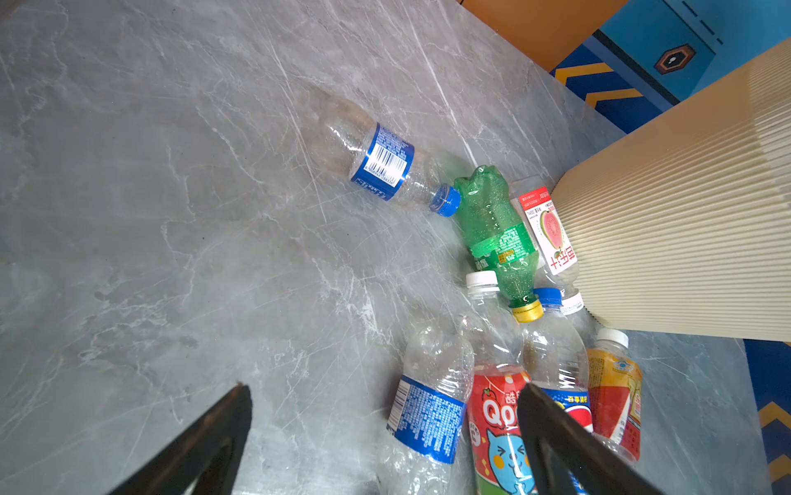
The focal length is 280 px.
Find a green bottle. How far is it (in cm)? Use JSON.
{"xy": [498, 241], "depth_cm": 28.1}
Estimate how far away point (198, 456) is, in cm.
6.5
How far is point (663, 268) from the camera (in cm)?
28.1
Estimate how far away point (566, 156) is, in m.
0.46
